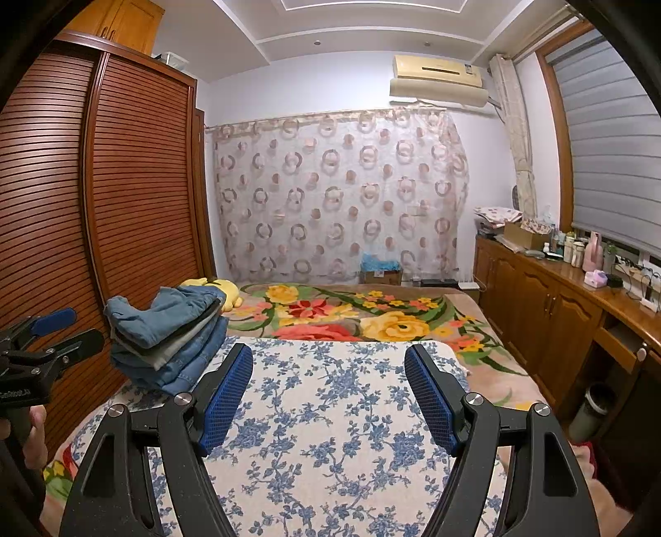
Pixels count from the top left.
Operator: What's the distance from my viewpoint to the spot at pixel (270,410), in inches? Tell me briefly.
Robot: Depth: 17.6 inches.
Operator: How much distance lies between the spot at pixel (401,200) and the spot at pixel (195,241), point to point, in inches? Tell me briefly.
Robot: They're about 64.7 inches apart.
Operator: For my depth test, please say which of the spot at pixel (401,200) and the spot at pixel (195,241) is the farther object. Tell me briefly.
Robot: I think the spot at pixel (401,200).
